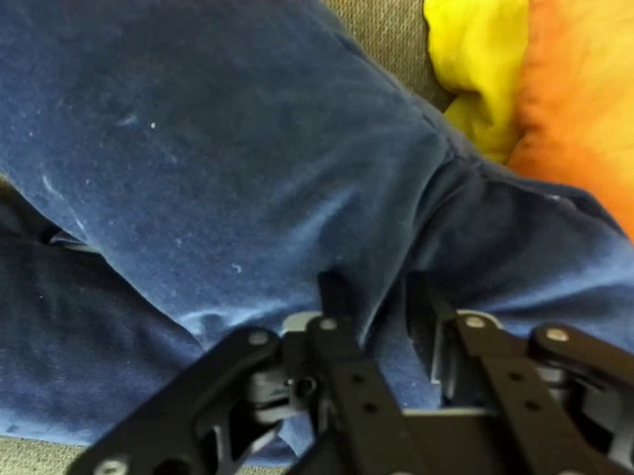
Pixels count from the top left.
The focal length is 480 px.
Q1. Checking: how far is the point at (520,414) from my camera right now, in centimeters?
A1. 8.9 cm from the camera.

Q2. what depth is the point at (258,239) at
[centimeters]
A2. Around 16.0 cm.

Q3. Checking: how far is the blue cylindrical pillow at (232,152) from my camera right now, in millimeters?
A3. Estimated at 160 mm.

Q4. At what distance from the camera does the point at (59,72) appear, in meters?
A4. Somewhere near 0.158 m.

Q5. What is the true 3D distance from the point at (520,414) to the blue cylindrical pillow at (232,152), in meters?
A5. Roughly 0.113 m in a straight line.

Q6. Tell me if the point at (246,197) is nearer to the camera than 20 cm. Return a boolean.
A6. True

